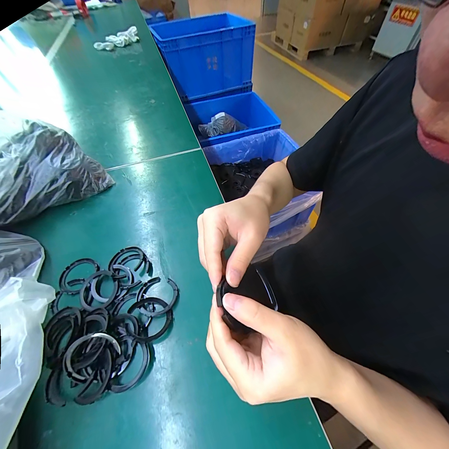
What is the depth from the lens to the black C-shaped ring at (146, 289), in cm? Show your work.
Opposite edges: (136, 295), (178, 295)
True size parallel to the image plane ≈ 5.5 cm
Size in pixels = 178 - 136 = 42 px
Focal length ≈ 190 px
Depth = focal length · true size / size in pixels = 190 · 5.5 / 42 = 24.9 cm
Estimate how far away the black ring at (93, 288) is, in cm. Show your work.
Opposite edges: (101, 270), (101, 308)
True size parallel to the image plane ≈ 4.9 cm
Size in pixels = 308 - 270 = 38 px
Depth = focal length · true size / size in pixels = 190 · 4.9 / 38 = 24.5 cm
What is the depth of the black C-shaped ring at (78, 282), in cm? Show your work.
Opposite edges: (92, 259), (61, 292)
True size parallel to the image plane ≈ 6.4 cm
Size in pixels = √((92 - 61)² + (292 - 259)²) = 45 px
Depth = focal length · true size / size in pixels = 190 · 6.4 / 45 = 27.0 cm
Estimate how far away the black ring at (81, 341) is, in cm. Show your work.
Opposite edges: (67, 371), (114, 338)
True size parallel to the image plane ≈ 6.1 cm
Size in pixels = √((114 - 67)² + (371 - 338)²) = 57 px
Depth = focal length · true size / size in pixels = 190 · 6.1 / 57 = 20.3 cm
